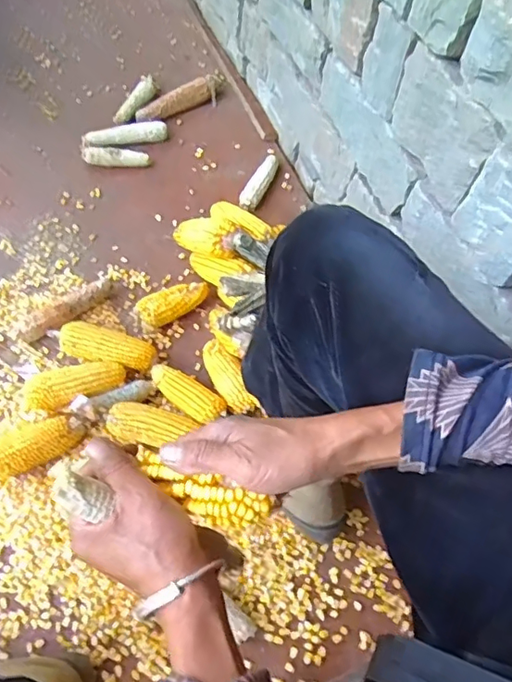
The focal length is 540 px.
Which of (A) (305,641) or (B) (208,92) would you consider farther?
(B) (208,92)

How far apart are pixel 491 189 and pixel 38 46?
1098 millimetres

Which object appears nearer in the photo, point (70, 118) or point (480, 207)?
point (480, 207)

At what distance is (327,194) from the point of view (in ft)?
3.437

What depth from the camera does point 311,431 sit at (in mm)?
346

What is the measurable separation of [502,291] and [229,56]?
913 millimetres

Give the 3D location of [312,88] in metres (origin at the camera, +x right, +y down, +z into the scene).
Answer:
(0.100, -0.449, 0.955)

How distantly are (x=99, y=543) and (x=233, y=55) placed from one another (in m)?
1.184

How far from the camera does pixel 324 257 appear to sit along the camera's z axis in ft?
1.314

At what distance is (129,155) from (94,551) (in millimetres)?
923

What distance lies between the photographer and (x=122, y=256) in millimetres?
1002

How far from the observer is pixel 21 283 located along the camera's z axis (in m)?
0.958

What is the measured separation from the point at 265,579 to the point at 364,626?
5.80 inches

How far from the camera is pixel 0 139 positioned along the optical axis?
3.649 feet

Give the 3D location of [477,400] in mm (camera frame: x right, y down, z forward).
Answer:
(138, 37, 336)

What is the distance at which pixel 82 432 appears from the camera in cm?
79.9

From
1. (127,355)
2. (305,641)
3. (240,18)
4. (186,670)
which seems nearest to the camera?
(186,670)

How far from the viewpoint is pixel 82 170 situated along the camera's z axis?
1.084 metres

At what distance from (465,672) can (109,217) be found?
3.135ft

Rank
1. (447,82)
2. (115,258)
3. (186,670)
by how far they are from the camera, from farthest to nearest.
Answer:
(115,258), (447,82), (186,670)

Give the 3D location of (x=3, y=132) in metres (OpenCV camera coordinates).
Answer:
(-0.528, -0.435, 1.121)

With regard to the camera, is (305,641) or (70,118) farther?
(70,118)

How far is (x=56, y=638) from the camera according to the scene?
70.6 cm
